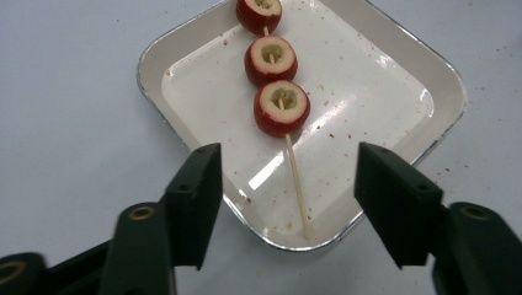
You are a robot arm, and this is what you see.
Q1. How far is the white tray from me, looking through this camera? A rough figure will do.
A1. 7 inches

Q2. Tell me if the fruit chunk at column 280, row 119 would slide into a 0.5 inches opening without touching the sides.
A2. No

